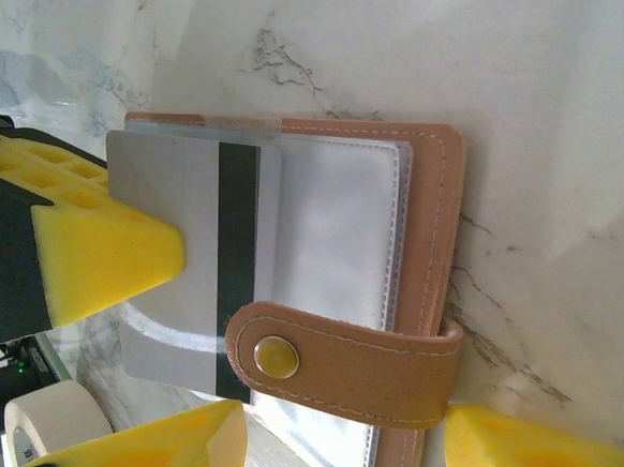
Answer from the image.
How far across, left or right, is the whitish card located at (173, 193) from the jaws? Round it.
About 5 centimeters left.
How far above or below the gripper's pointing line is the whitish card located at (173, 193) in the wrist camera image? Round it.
Go 4 centimeters up.
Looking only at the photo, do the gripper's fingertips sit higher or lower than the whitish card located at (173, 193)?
The gripper's fingertips are lower in the photo.
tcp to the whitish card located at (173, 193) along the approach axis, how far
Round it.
5 centimeters from the fingertips.
